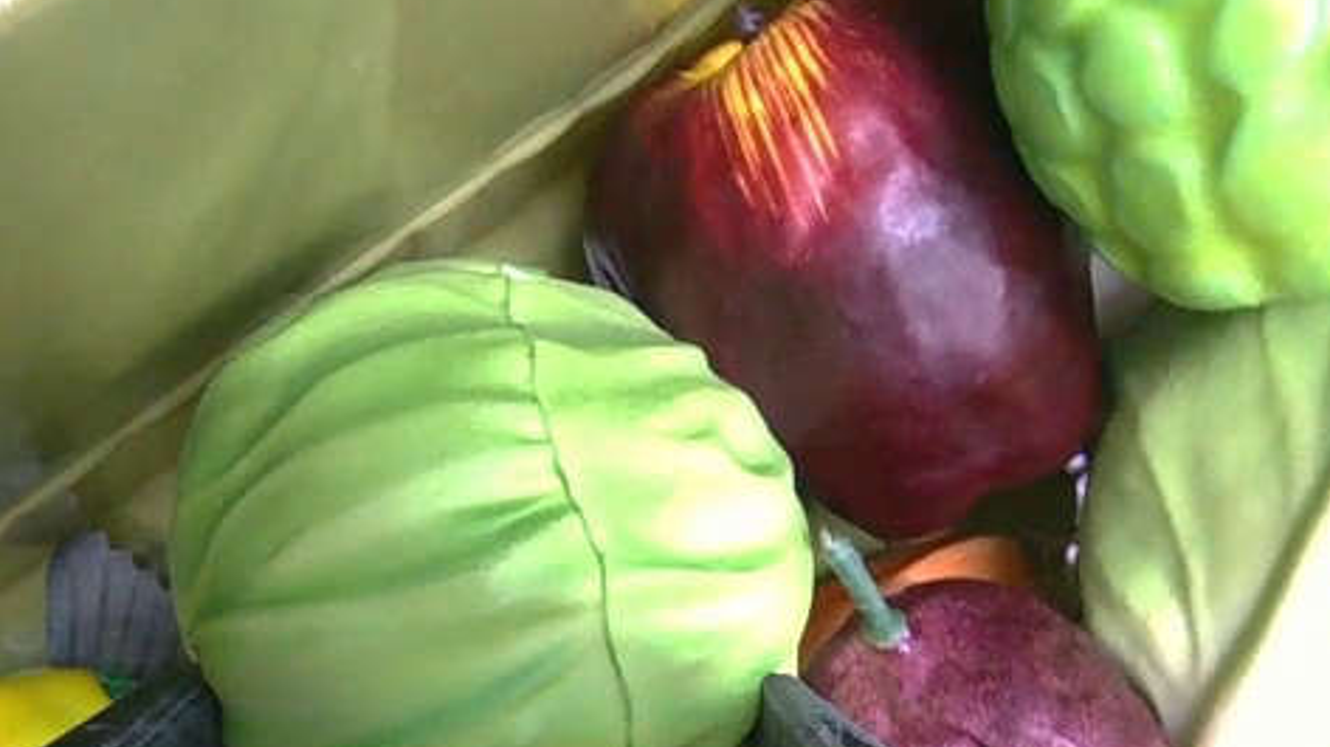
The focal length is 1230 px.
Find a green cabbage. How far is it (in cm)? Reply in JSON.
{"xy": [491, 568], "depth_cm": 11.5}
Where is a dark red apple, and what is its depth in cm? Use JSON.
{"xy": [858, 232], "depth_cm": 15.6}
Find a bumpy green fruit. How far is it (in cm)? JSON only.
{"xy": [1291, 38], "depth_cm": 11.4}
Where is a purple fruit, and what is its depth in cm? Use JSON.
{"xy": [1012, 711], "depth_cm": 15.8}
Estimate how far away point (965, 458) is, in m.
0.170
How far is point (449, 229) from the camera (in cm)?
18.1
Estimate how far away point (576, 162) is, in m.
0.194
